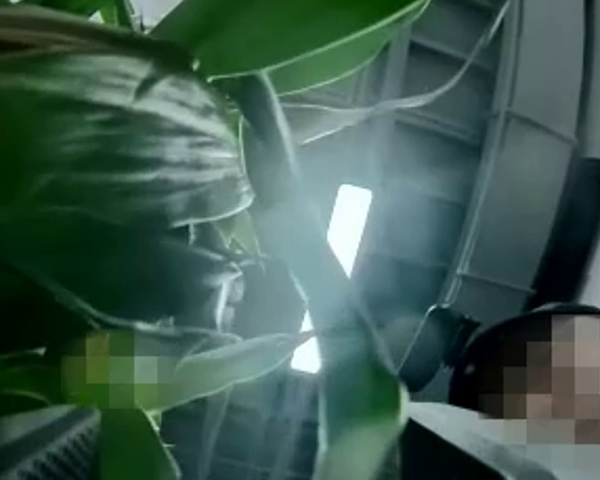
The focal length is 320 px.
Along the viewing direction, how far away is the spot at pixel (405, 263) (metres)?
The depth is 2.319 m.
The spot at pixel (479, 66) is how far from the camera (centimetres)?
Roughly 201.8 cm from the viewpoint.
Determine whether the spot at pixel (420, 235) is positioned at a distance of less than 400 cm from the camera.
yes
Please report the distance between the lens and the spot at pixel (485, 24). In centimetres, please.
Roughly 196.4 cm from the viewpoint.
